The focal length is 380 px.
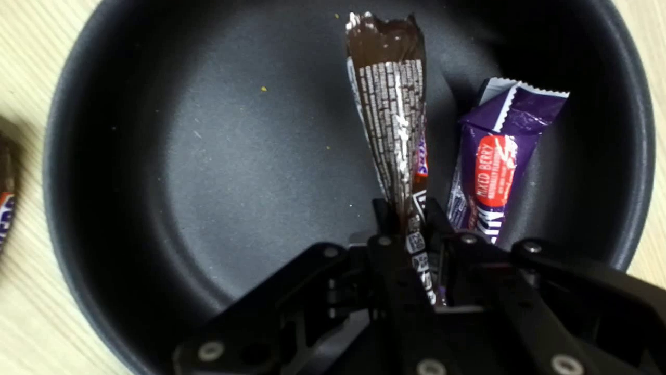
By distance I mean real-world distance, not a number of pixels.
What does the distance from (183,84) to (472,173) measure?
16.1cm

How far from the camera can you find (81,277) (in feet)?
0.581

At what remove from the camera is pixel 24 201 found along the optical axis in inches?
8.79

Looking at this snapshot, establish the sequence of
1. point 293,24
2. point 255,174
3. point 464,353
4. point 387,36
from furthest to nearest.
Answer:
point 255,174 → point 293,24 → point 387,36 → point 464,353

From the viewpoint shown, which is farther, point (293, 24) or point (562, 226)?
point (562, 226)

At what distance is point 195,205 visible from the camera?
22.6 cm

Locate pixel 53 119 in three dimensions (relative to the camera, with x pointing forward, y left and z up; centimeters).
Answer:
(15.2, 11.3, 2.5)

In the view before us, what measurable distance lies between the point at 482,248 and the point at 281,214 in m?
0.139

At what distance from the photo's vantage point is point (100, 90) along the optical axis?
163 millimetres

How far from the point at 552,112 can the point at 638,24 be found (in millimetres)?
88

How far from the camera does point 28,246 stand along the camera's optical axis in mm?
232

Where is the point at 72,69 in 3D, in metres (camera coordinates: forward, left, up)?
(0.147, 0.102, 0.044)

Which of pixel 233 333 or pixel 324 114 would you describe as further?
pixel 324 114

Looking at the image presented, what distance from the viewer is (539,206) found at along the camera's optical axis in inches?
9.30

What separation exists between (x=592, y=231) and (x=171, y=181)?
0.239m

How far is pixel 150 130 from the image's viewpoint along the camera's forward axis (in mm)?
205

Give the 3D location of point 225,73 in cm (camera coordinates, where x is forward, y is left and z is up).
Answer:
(20.5, 6.0, 5.9)

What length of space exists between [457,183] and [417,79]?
10.6 cm

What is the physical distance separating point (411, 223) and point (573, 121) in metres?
0.123

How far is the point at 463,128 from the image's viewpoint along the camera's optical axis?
0.665 ft

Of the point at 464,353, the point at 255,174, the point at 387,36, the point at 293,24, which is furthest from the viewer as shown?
the point at 255,174

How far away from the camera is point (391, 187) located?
145 millimetres

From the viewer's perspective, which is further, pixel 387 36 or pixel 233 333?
pixel 387 36
